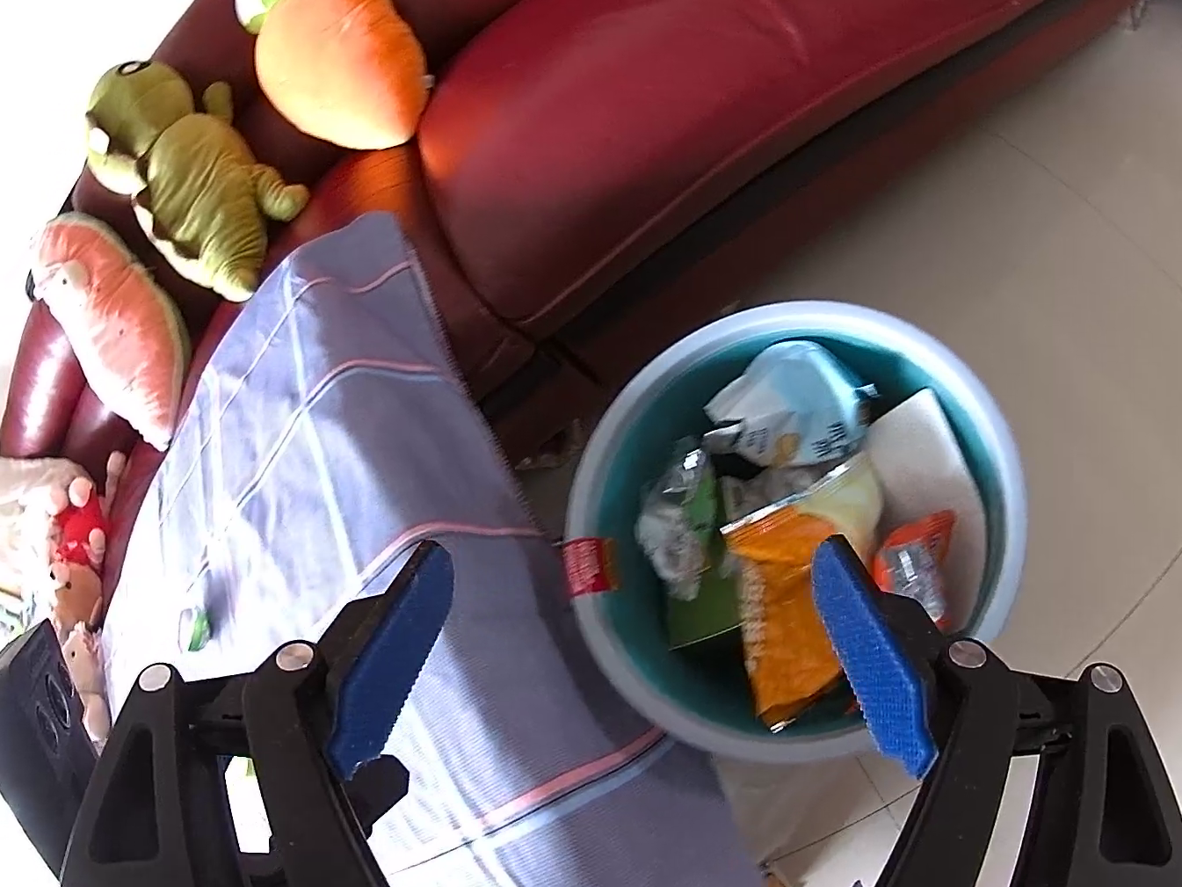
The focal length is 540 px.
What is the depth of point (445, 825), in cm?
18.8
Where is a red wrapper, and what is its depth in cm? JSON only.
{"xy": [591, 566], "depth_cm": 28.0}
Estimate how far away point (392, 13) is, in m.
0.59
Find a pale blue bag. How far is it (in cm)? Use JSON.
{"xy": [801, 384], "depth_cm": 28.7}
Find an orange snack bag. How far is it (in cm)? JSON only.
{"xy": [783, 604], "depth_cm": 24.4}
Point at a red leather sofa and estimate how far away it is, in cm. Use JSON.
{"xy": [730, 59], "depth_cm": 42.0}
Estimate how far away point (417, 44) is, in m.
0.65
